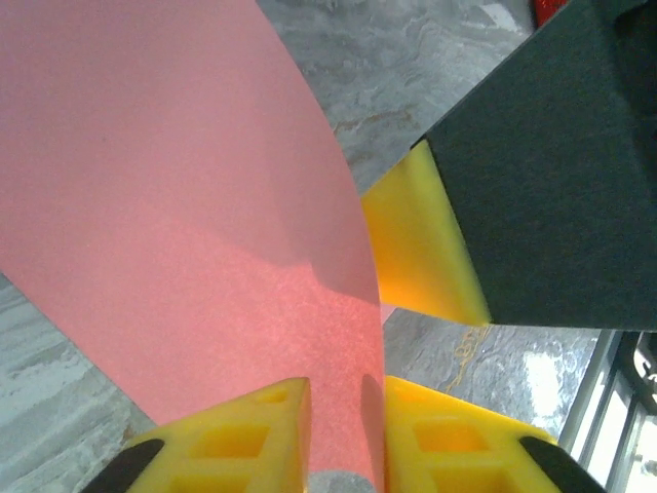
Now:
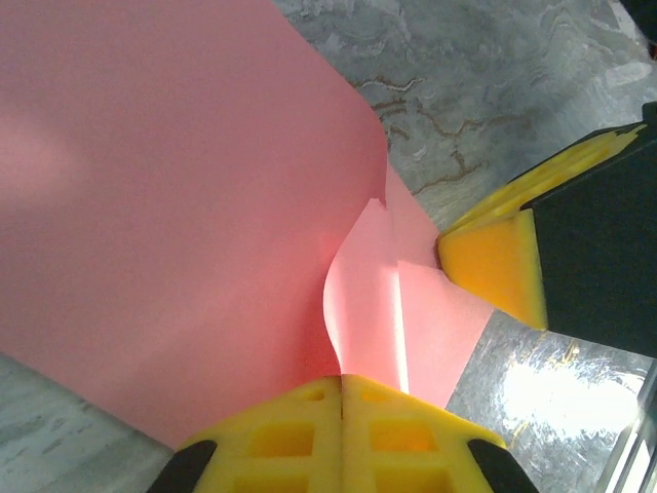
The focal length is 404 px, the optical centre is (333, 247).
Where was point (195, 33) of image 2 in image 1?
[78, 94]
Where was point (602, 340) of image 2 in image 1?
moved
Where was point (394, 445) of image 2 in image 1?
on the gripper
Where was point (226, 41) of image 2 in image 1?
[104, 96]
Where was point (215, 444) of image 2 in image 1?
on the gripper
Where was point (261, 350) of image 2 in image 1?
[164, 323]
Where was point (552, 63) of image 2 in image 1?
[426, 63]
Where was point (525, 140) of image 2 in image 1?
[407, 130]
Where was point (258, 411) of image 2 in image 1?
on the gripper
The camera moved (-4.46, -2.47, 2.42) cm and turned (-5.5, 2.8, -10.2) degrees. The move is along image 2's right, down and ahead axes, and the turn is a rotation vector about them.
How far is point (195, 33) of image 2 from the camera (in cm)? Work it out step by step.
Same point in image 1: (78, 94)
Lens distortion: small
With the camera's turn undone = (78, 94) rotated by (5.5, -2.8, 10.2) degrees = (74, -7)
Disparity in x = 74 - 195 = -121 px
Pixels from centre = 74 - 333 = -259 px
Depth = (focal length × move right - pixels from centre × move ahead) / disparity = (404 × (-4.46) - (-259) × 2.42) / (-121) = (-1801.84 - (-626.78)) / (-121) = -1175.06 / (-121) = 9.7 cm
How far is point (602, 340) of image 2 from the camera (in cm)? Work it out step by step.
Same point in image 1: it moved, so can't triangulate
Depth by eye ≈ 10.7 cm
